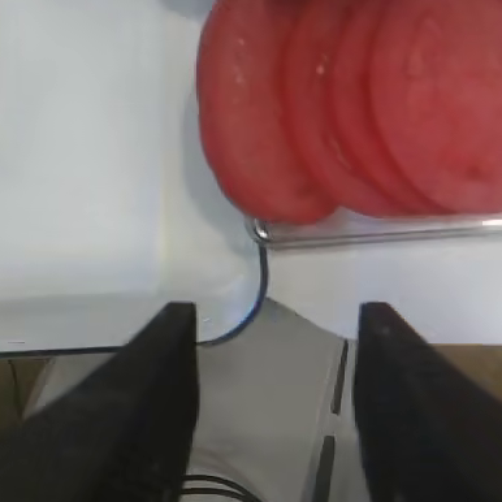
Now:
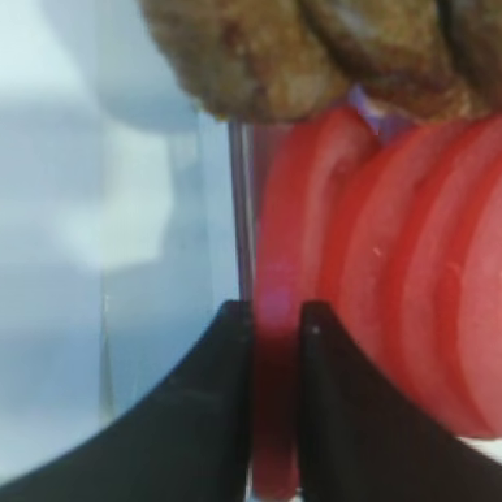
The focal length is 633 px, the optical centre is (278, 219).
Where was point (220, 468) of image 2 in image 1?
on the gripper
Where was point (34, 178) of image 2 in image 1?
[112, 57]
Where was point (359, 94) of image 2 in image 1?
out of view
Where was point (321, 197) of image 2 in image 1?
[273, 6]
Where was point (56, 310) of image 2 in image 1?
[125, 157]
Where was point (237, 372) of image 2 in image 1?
on the gripper
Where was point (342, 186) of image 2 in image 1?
[291, 7]
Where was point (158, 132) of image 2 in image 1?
[191, 20]
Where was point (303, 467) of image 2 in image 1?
on the gripper
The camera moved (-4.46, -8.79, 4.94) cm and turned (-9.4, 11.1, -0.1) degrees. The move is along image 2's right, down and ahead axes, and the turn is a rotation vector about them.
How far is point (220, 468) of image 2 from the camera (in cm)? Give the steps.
Match in image 1: it moves with the camera, so can't triangulate
Depth by eye: about 6.4 cm
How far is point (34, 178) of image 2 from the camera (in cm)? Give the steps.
Match in image 1: (112, 57)
Lens distortion: small
With the camera's turn undone = (112, 57) rotated by (9.4, -11.1, 0.1) degrees = (-43, -78)
Shift in y = -78 - 178 = -256 px
Pixels from centre = -78 - 219 = -297 px
Depth = (focal length * move down - pixels from centre * move ahead) / shift = (633 * (-8.79) - (-297) * 4.94) / (-256) = (-5564.07 - (-1467.18)) / (-256) = -4096.89 / (-256) = 16.0 cm
